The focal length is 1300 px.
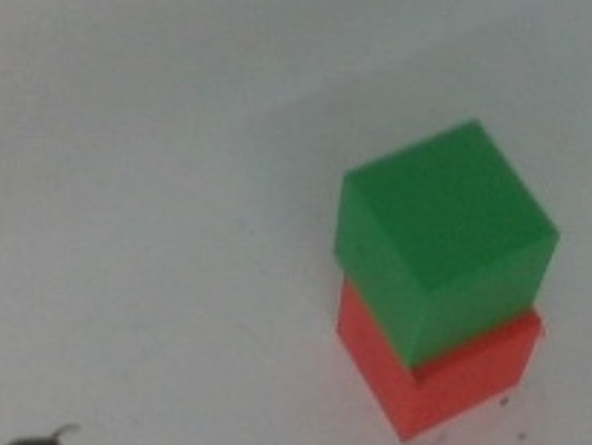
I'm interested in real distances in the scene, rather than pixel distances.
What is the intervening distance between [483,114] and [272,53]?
93 millimetres

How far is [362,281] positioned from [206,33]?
178 millimetres

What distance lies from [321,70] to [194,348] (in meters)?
0.139

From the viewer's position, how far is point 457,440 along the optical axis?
46.0cm

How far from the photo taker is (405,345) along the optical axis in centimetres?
41.4

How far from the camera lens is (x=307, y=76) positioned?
54.8 centimetres

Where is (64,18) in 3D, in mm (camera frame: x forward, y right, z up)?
(564, -96, 86)

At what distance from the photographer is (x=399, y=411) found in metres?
0.447

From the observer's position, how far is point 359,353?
463 mm

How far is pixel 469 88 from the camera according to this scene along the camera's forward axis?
545mm

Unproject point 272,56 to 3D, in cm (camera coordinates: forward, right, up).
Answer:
(55.4, -1.0, 7.0)

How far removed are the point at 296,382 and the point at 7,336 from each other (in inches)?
4.08

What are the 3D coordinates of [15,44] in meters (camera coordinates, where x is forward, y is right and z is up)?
(0.555, -0.114, 0.073)

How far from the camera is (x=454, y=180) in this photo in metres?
0.399

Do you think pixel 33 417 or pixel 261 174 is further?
pixel 261 174

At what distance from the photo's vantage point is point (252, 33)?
0.561m

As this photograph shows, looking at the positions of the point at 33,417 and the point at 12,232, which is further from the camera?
the point at 12,232

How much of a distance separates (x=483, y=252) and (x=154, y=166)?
17.9 cm

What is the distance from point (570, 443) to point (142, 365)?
154 millimetres

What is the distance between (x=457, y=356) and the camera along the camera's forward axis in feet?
1.387
